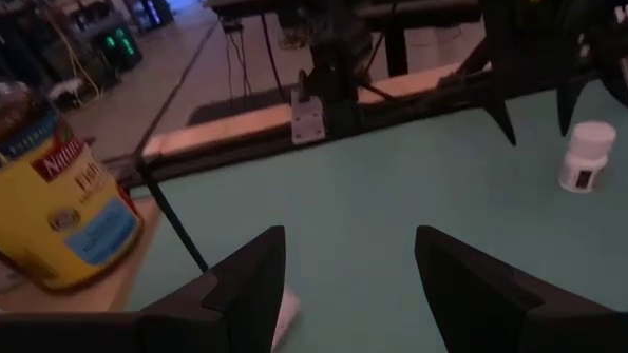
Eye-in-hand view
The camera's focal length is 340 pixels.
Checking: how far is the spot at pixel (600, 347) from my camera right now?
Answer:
4 centimetres
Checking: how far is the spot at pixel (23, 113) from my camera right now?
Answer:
17 centimetres
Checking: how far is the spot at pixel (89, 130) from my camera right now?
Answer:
307 centimetres
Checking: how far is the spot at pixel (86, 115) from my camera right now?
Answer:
340 centimetres
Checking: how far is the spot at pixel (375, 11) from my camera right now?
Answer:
79 centimetres
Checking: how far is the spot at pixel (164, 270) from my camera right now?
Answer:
40 centimetres
